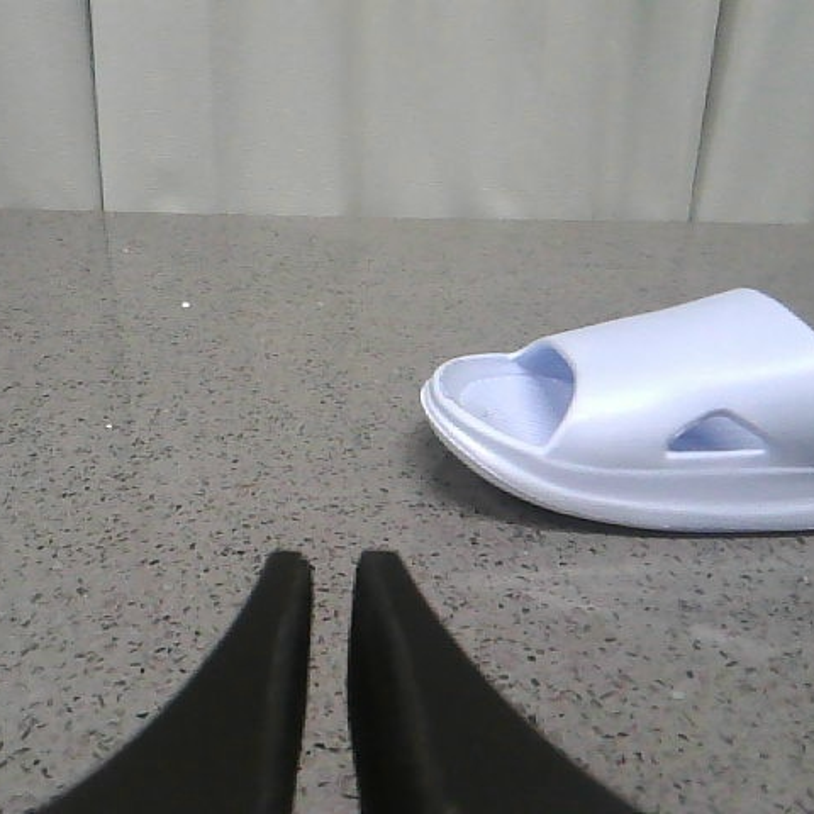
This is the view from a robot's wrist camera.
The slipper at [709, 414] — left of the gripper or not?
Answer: no
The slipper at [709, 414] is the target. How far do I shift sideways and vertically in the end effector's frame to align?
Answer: right 4.7 inches and down 1.2 inches
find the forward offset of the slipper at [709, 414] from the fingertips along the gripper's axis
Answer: 5.5 inches
